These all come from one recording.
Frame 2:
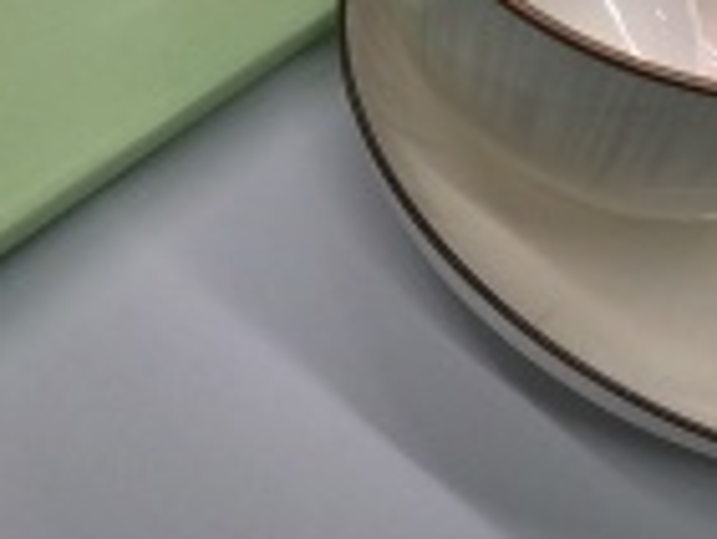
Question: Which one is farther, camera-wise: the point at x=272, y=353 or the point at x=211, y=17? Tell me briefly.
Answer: The point at x=211, y=17, I'd say.

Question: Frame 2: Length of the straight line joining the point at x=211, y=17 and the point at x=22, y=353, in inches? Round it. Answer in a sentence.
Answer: They're about 4 in apart.

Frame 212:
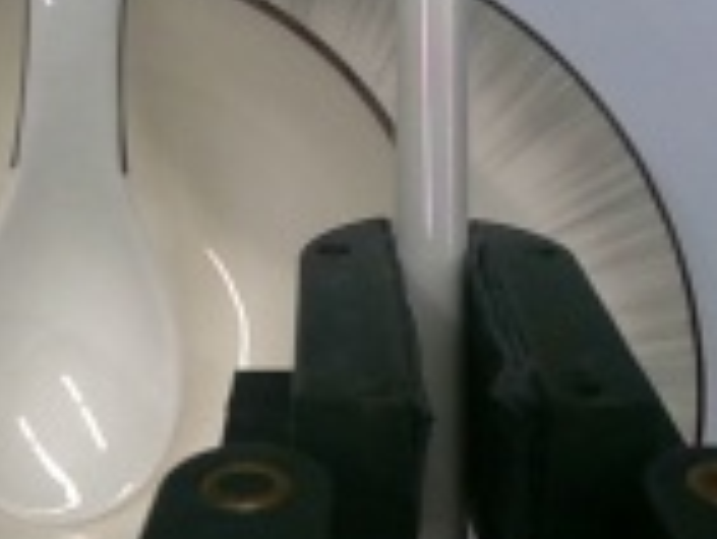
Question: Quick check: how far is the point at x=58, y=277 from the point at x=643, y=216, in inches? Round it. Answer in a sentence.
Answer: I get 5 in.

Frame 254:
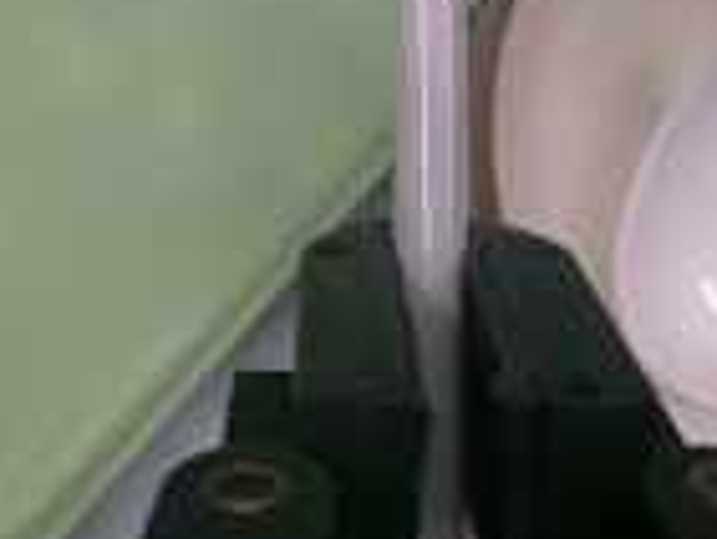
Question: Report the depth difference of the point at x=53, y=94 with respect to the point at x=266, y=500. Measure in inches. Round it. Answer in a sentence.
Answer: The point at x=53, y=94 sits 6 in further back.

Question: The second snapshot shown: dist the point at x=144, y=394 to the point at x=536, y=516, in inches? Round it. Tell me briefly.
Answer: About 5 in.

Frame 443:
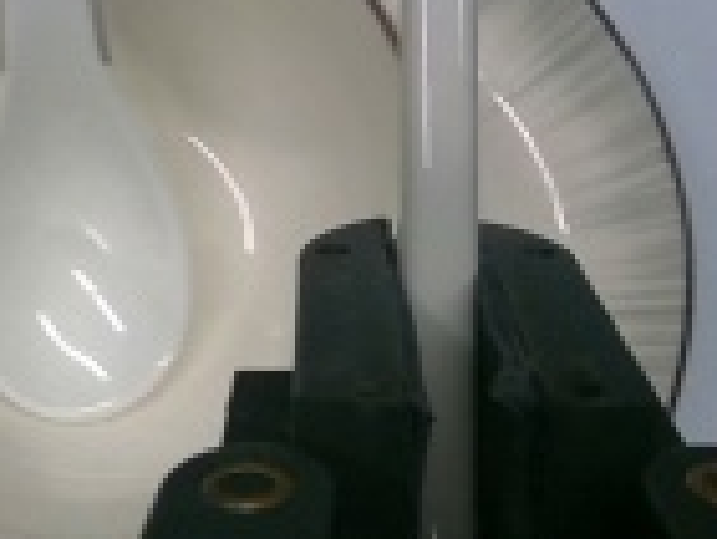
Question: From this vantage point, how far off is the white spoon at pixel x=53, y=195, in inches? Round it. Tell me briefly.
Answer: About 8 in.

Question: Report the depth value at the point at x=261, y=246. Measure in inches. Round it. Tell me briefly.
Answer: Somewhere near 9 in.

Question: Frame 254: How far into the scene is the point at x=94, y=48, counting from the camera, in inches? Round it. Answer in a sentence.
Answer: I'd say 8 in.

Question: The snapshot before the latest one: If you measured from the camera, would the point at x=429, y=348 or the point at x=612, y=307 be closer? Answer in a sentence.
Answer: That would be the point at x=429, y=348.

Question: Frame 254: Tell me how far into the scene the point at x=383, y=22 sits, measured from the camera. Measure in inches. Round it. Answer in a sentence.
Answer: That's 9 in.

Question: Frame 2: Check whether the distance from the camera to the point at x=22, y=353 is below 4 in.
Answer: No

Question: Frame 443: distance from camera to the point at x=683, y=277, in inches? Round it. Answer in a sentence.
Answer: The depth is 9 in.

